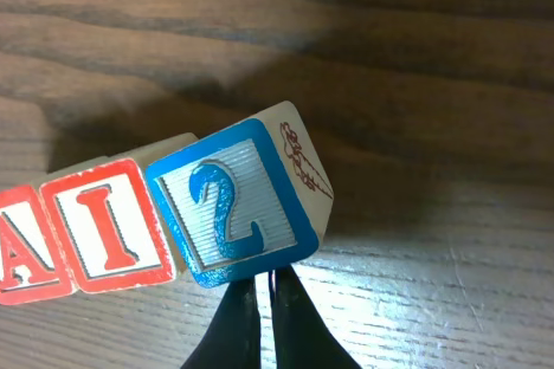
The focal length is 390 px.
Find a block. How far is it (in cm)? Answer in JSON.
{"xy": [242, 192], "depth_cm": 7.6}
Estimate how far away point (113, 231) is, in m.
0.087
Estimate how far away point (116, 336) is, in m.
0.136
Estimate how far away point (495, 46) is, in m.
0.084
